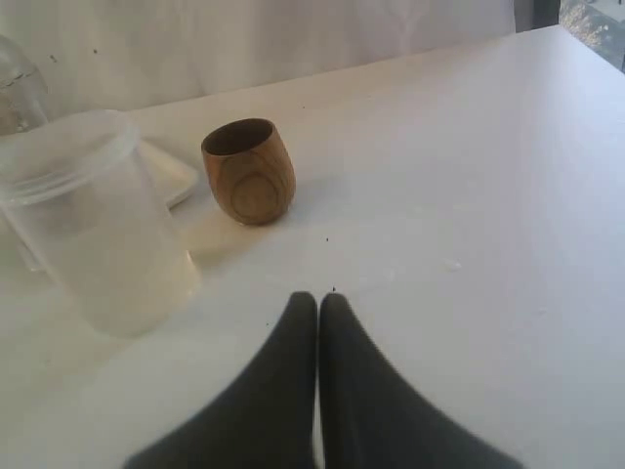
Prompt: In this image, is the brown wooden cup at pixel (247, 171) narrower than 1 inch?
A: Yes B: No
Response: B

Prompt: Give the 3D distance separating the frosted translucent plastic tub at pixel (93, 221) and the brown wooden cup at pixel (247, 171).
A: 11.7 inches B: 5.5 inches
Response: B

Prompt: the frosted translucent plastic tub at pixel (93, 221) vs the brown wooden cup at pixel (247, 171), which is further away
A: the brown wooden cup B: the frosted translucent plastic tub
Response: A

